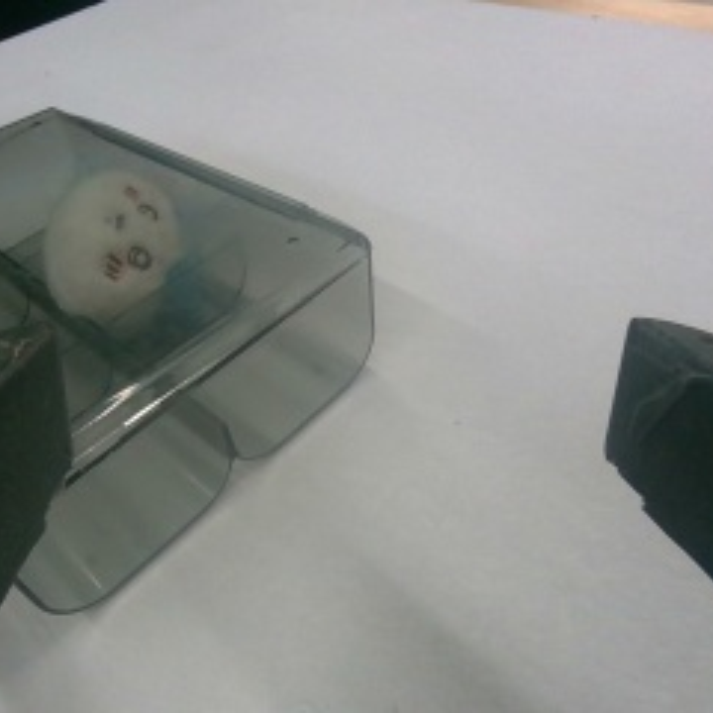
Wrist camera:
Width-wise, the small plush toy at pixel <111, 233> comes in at 0.042 metres.
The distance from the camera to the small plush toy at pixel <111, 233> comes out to 0.210 metres.
